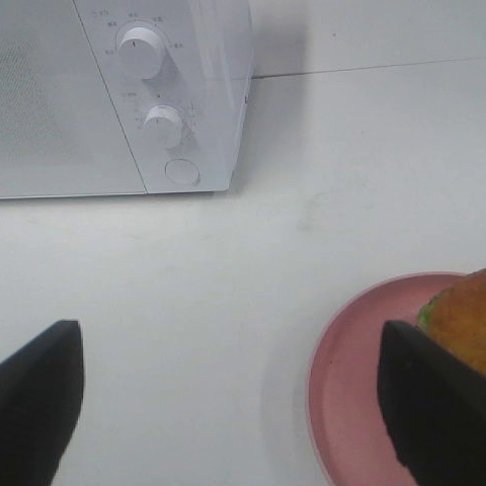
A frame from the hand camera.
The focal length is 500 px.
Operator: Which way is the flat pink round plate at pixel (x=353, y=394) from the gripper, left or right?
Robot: right
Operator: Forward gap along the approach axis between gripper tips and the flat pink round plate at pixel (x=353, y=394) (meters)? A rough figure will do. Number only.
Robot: 0.20
